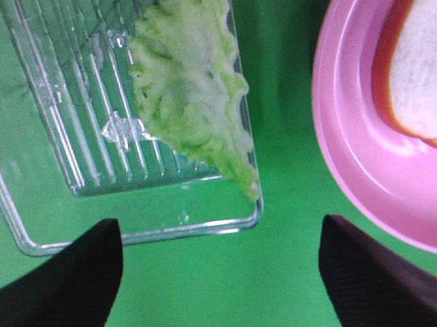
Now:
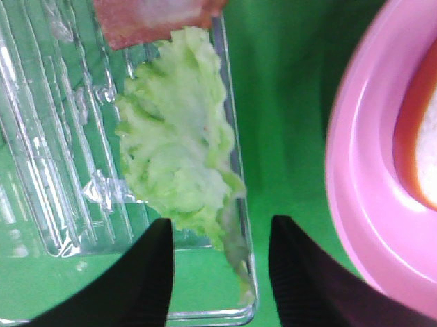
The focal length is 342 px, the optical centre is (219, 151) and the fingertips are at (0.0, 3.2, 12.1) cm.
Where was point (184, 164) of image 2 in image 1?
[192, 99]
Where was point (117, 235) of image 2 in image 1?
[133, 172]
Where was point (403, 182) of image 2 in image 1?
[380, 112]
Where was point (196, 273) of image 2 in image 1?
[206, 198]
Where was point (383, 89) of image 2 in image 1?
[363, 26]
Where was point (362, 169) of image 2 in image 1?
[345, 101]
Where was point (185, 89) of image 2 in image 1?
[189, 25]
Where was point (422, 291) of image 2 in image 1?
[394, 208]
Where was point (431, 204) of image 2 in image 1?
[403, 128]
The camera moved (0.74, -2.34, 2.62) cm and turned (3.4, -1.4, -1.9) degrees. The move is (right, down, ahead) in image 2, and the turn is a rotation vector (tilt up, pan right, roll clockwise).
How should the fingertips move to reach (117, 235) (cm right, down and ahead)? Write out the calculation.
In image 1: (133, 172)
Lens distortion: small
With the camera's turn undone = (133, 172) rotated by (-3.4, 1.4, 1.9) degrees = (140, 190)
Disparity in y = 190 - 235 = -45 px
Pixels from centre = 190 - 151 = 39 px
Depth = (focal length * move down - pixels from centre * move ahead) / disparity = (342 * (-2.34) - 39 * 2.62) / (-45) = (-800.28 - 102.18) / (-45) = -902.46 / (-45) = 20.1 cm
Right of the camera = (x - centre x) * depth / focal length = (117 - 219) * 20.1 / 342 = -6.0 cm
Down from the camera = (y - centre y) * depth / focal length = (235 - 151) * 20.1 / 342 = 4.9 cm
From the fingertips = (right, down, depth) - fingertips = (-6.0, 4.9, 20.1) - (0.0, 3.2, 12.1) = (-6.0, 1.7, 8.0) cm
Would the fingertips close on that exact spot? no
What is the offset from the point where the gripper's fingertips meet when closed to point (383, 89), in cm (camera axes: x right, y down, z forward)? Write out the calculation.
In image 1: (363, 26)
Lens distortion: small
With the camera's turn undone = (363, 26) rotated by (-3.4, 1.4, 1.9) degrees = (374, 52)
Disparity in y = 52 - 89 = -37 px
Pixels from centre = 52 - 151 = -99 px
Depth = (focal length * move down - pixels from centre * move ahead) / disparity = (342 * (-2.34) - (-99) * 2.62) / (-37) = (-800.28 - (-259.38)) / (-37) = -540.9 / (-37) = 14.6 cm
Right of the camera = (x - centre x) * depth / focal length = (383 - 219) * 14.6 / 342 = 7.0 cm
Down from the camera = (y - centre y) * depth / focal length = (89 - 151) * 14.6 / 342 = -2.6 cm
From the fingertips = (right, down, depth) - fingertips = (7.0, -2.6, 14.6) - (0.0, 3.2, 12.1) = (7.0, -5.8, 2.5) cm
Would the fingertips close on that exact spot? no
